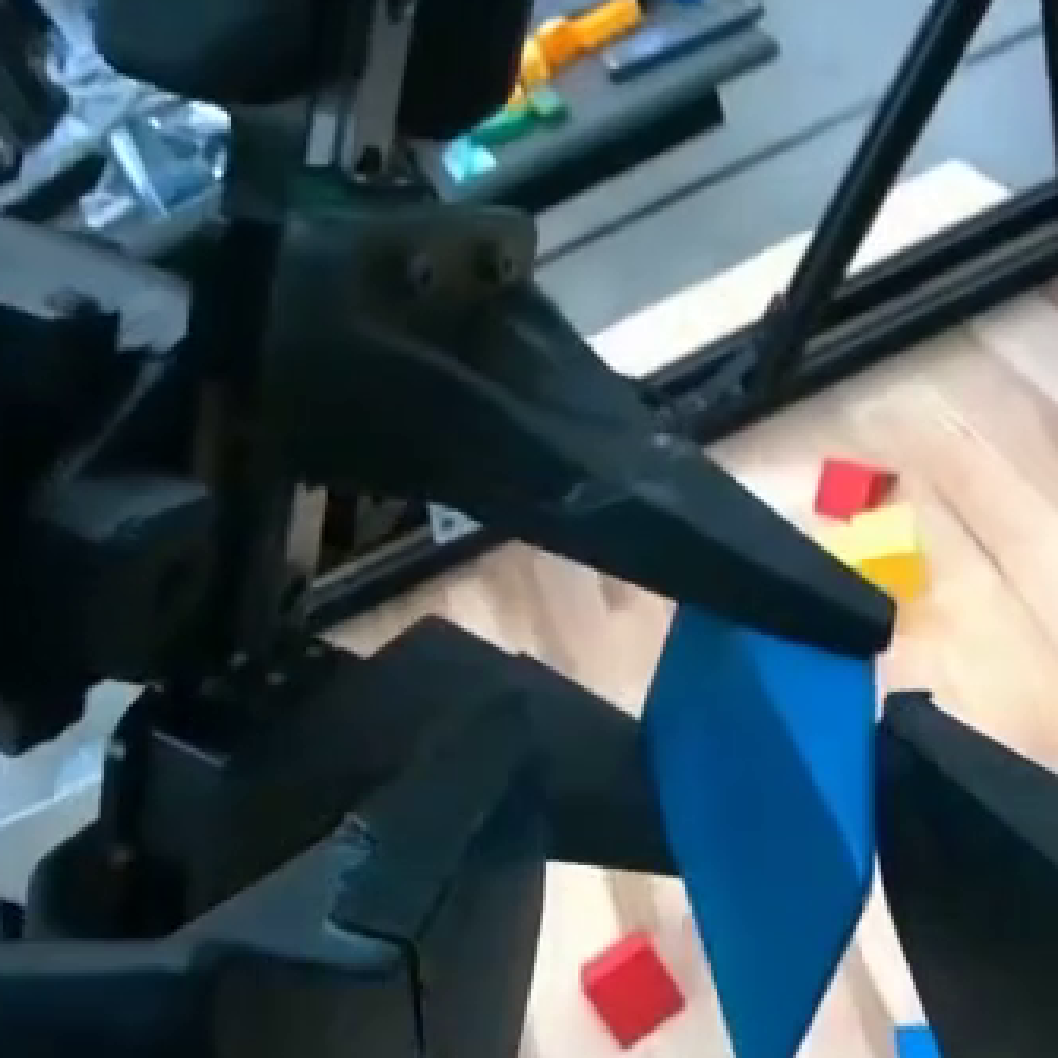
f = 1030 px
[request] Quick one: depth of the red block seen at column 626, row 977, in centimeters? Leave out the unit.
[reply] 40.1
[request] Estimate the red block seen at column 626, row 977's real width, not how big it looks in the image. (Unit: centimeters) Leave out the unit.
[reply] 3.2
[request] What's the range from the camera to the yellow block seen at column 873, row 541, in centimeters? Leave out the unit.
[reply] 48.1
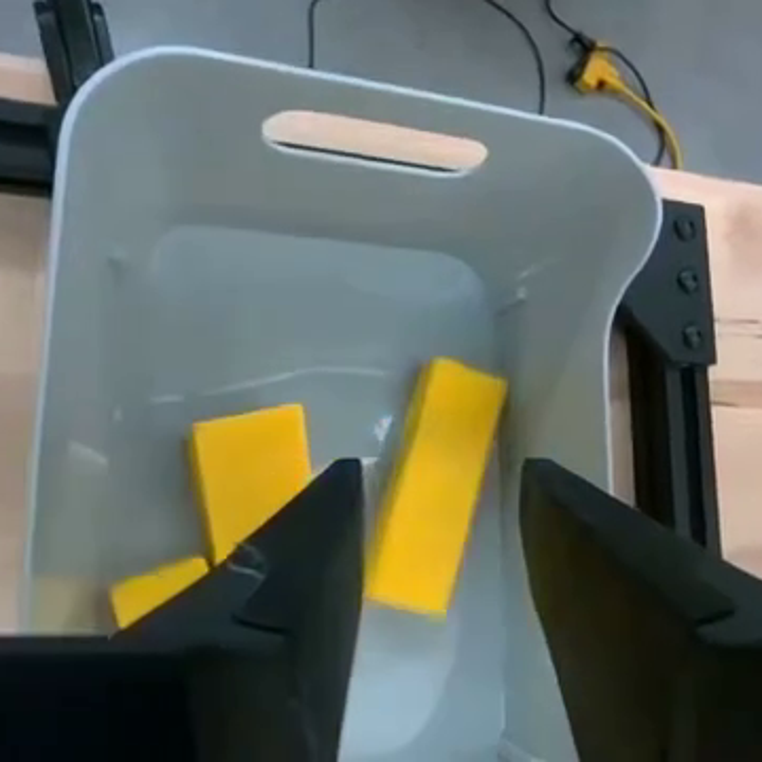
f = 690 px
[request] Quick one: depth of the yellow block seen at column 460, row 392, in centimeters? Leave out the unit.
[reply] 21.3
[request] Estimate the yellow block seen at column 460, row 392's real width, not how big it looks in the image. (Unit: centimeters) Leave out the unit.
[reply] 2.7
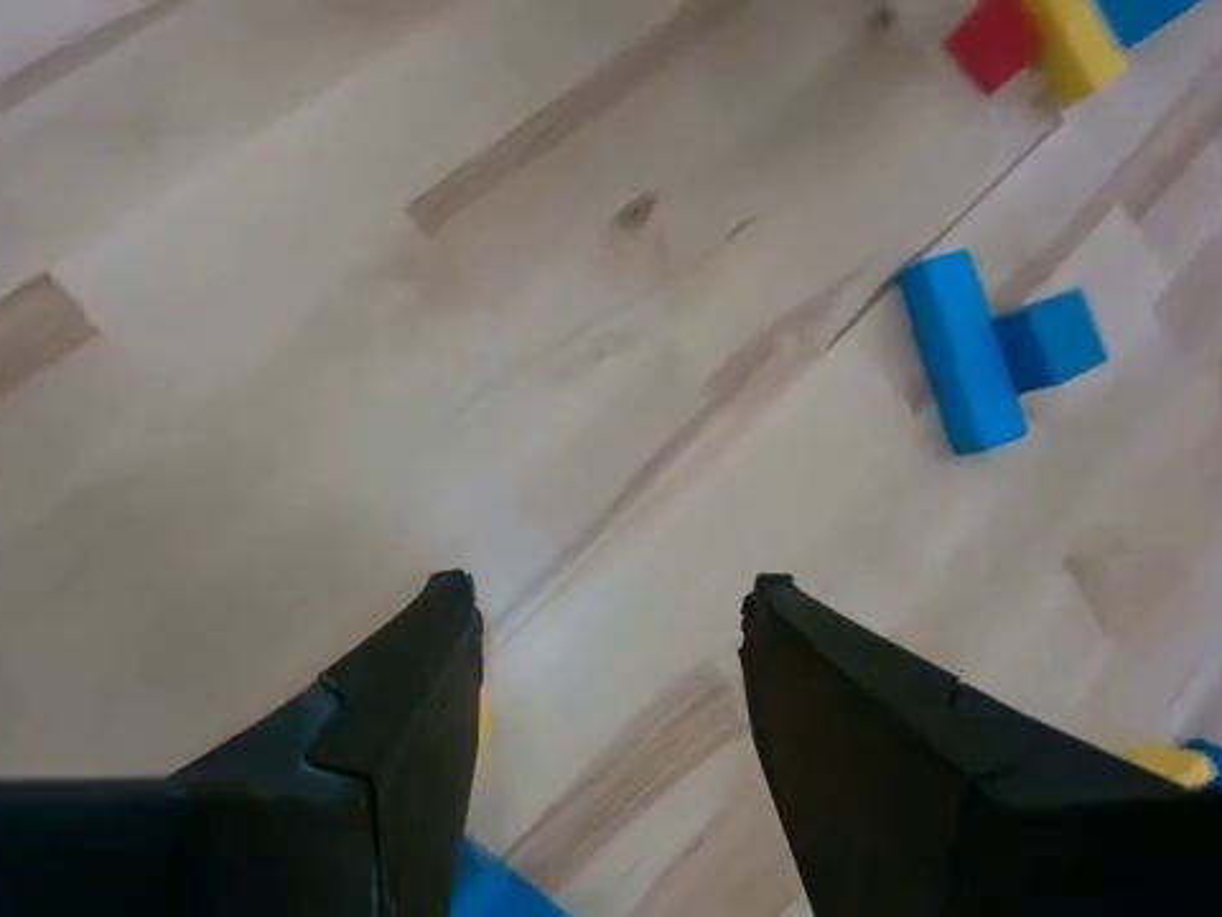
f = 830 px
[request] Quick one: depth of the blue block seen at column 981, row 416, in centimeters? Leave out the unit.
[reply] 30.7
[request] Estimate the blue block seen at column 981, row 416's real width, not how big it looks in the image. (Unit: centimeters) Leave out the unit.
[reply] 2.6
